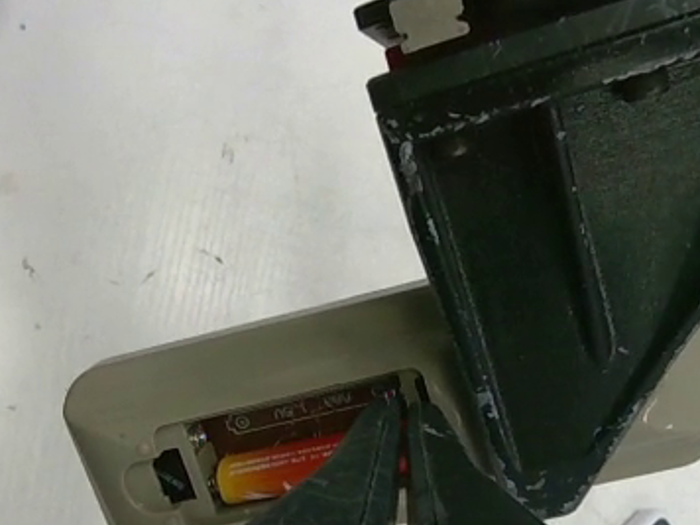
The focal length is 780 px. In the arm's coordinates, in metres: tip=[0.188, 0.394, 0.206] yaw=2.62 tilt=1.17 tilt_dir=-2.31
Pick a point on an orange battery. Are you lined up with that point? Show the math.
Orange battery: at (284, 468)
Going straight down, the gripper lands at: (399, 423)
Error right in the picture ≈ -0.018 m
Error up in the picture ≈ -0.009 m
Picture right, in the arm's axes = (cos(yaw), sin(yaw)) = (cos(2.62), sin(2.62)) = (-0.867, 0.498)
Picture up, in the arm's axes = (-sin(yaw), cos(yaw)) = (-0.498, -0.867)
Move = error right × picture right + error up × picture up = -0.018 × (-0.867, 0.498) + (-0.009) × (-0.498, -0.867) = (0.020, -0.001) m
New position = tip + move = (0.188, 0.394) + (0.020, -0.001) = (0.208, 0.393) m
Length of the move = √(0.020² + (-0.001)²) = 0.02002 m
Lined up (within 0.02 m)? 0.02002 ≥ 0.02, so no
